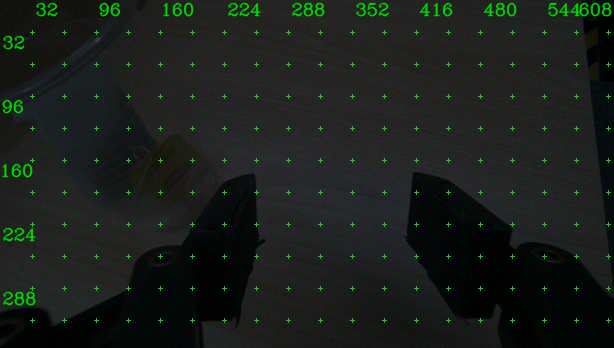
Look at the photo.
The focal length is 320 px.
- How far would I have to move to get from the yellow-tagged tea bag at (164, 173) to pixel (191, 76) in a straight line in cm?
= 9
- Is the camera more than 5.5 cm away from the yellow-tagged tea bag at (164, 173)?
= Yes.
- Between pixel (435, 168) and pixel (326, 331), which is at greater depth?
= pixel (435, 168)
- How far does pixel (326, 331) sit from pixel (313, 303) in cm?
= 1
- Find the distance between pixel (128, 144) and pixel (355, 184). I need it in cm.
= 10
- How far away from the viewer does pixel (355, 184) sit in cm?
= 15
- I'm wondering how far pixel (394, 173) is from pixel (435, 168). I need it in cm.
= 2
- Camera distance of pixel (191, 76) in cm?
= 20
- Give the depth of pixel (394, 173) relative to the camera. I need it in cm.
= 16
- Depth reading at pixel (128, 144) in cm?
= 12
